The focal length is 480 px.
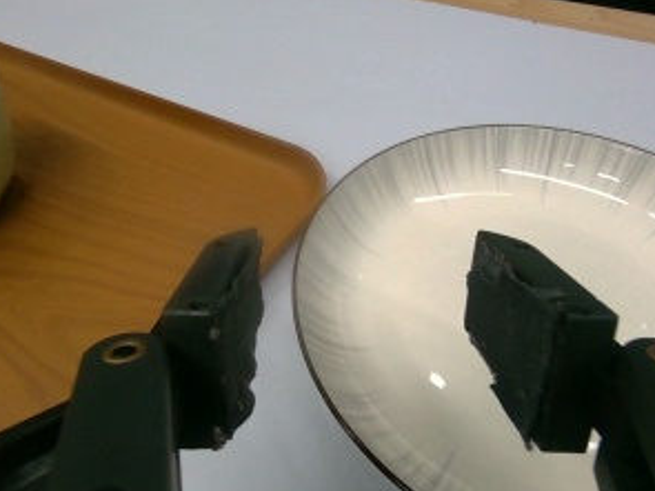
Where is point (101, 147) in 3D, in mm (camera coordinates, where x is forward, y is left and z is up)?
(281, 134, 58)

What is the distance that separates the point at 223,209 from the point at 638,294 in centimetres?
18.7

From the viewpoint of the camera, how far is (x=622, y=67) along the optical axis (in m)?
0.319

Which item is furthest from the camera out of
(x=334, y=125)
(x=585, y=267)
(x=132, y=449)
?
(x=334, y=125)

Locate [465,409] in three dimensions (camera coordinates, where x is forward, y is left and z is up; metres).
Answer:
(0.165, -0.047, -0.056)

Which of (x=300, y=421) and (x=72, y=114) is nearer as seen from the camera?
(x=300, y=421)

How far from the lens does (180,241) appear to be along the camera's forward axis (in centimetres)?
22.7

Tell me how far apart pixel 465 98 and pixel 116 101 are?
0.224m

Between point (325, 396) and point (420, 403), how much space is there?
40 mm

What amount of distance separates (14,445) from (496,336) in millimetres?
77

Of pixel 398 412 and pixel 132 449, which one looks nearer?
pixel 132 449

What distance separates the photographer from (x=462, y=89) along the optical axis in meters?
0.309

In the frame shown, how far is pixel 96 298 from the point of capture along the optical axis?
0.207 meters

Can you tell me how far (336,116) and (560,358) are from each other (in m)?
0.245

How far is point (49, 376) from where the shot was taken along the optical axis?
0.603 ft

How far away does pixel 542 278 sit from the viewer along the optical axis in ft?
0.263

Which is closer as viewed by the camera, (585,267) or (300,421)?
(300,421)

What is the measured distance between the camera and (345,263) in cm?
19.6

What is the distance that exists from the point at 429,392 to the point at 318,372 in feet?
0.140

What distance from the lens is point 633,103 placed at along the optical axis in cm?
29.1

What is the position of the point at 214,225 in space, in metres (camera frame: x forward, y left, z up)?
(0.234, 0.055, 0.010)

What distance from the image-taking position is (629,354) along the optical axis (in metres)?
0.068

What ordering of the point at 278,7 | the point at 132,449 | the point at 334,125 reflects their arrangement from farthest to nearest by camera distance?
1. the point at 278,7
2. the point at 334,125
3. the point at 132,449
